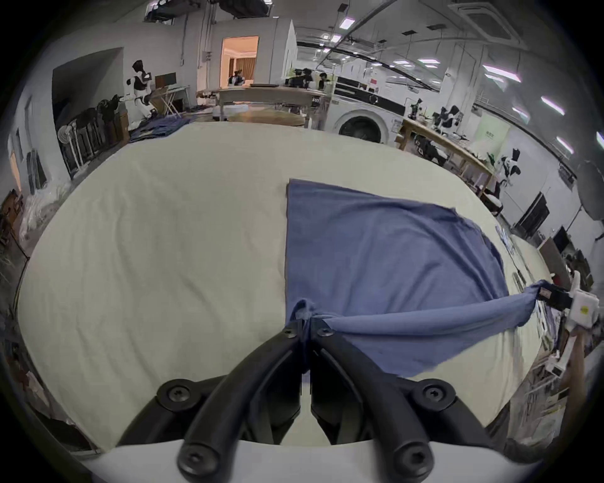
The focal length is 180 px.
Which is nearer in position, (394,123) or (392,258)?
(392,258)

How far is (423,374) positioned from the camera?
134 mm

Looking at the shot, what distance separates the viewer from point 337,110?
101.8 centimetres

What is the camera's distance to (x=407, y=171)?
24.03 inches

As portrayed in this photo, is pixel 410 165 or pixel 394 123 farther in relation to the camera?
pixel 394 123

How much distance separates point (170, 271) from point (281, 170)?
0.329 metres

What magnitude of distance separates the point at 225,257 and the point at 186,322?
0.328 feet

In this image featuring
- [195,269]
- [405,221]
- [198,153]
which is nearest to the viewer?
[195,269]

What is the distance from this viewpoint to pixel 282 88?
93.6cm

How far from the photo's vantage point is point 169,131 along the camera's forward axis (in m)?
0.526

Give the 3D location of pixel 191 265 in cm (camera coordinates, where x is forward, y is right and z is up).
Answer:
(20.9, -14.8, -3.2)

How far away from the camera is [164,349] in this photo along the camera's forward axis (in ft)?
0.439

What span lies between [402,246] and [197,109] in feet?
18.329

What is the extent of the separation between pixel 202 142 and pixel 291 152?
31.3 centimetres

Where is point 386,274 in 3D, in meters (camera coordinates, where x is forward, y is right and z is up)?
(0.250, 0.127, -0.048)

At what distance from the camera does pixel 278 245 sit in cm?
25.8

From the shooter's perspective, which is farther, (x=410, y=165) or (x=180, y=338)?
(x=410, y=165)

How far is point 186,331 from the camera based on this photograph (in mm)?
155

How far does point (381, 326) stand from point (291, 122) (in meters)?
1.582

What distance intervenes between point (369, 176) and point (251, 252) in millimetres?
420

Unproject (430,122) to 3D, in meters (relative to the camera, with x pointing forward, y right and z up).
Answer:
(3.779, 3.952, 3.714)

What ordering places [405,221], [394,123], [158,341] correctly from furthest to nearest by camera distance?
[394,123] → [405,221] → [158,341]

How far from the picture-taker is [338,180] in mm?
424
